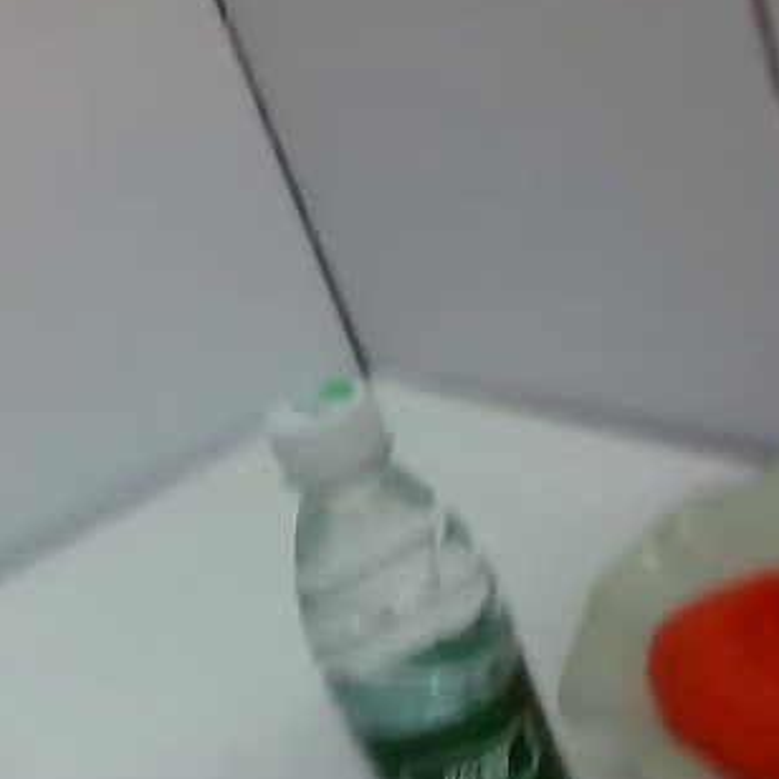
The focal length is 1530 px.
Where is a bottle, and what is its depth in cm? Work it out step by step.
Pixel: (410, 633)
Edges: (332, 694), (507, 609)
Span in pixels = sqrt((507 - 332)**2 + (694 - 609)**2) = 195 px
Physical span ~ 5.7 cm
Distance from the camera = focal length * physical span / span in pixels = 1530 * 5.7 / 195 = 44.7 cm
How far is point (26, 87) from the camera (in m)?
0.83
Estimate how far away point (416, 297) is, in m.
0.86
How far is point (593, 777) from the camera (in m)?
0.53
